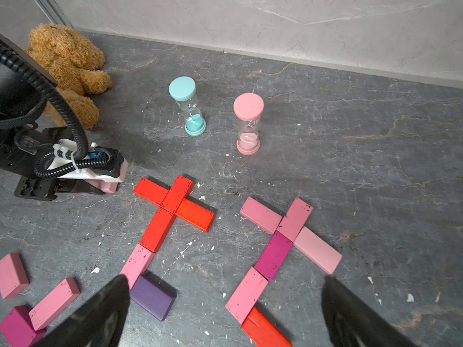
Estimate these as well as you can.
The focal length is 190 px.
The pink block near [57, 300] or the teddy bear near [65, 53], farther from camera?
The teddy bear.
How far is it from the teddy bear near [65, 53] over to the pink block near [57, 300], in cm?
About 48.0 centimeters.
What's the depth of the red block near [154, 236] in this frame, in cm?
About 30.4 centimeters.
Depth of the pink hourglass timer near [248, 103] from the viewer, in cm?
About 28.5 centimeters.
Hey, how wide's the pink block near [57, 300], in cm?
About 3.2 centimeters.
